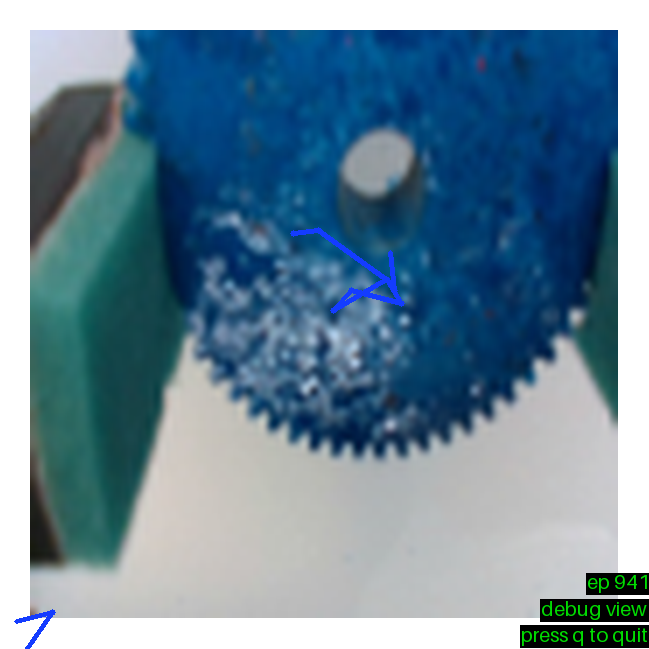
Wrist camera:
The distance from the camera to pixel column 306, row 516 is 29.0 cm.
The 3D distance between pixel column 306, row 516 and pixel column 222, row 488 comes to 5.0 cm.
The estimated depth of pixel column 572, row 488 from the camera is 29.4 cm.
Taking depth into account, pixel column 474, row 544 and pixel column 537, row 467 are 6.0 cm apart.
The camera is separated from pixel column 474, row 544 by 29.7 cm.
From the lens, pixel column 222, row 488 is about 29.1 cm away.
